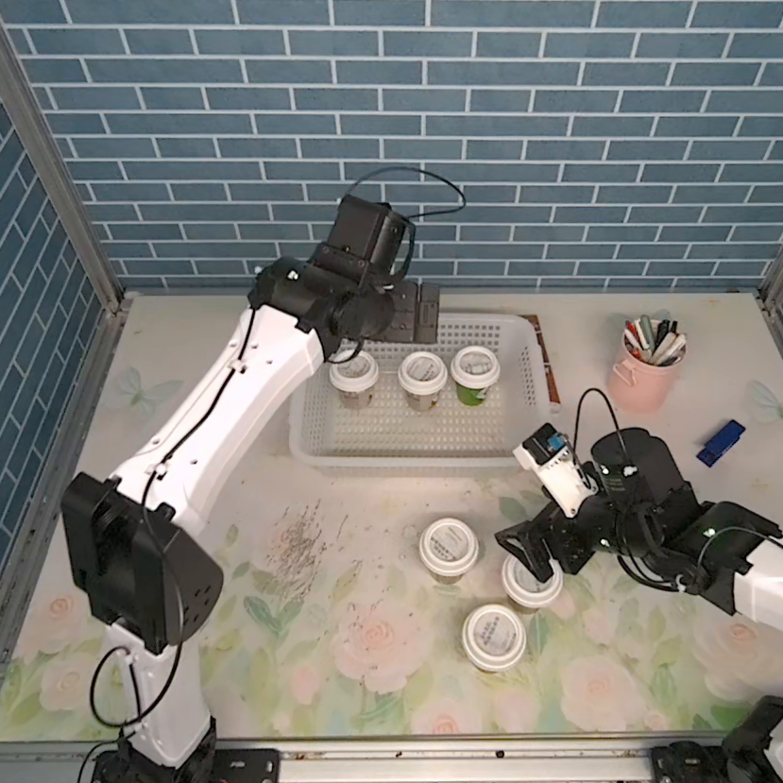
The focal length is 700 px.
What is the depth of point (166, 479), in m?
0.478
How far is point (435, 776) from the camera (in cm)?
77.2
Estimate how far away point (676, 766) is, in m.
0.760
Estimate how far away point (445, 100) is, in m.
0.986
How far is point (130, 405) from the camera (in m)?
1.078
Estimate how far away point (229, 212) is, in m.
1.129
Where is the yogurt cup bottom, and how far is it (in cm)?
(494, 636), 79.3 cm
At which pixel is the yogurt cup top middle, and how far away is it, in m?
(447, 549), 0.863 m
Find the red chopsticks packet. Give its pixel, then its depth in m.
(553, 383), 1.097 m
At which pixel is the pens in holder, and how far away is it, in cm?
(657, 341), 103.9 cm
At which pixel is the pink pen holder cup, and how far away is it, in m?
(640, 382), 1.014 m
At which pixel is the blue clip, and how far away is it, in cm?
(731, 431), 103.5 cm
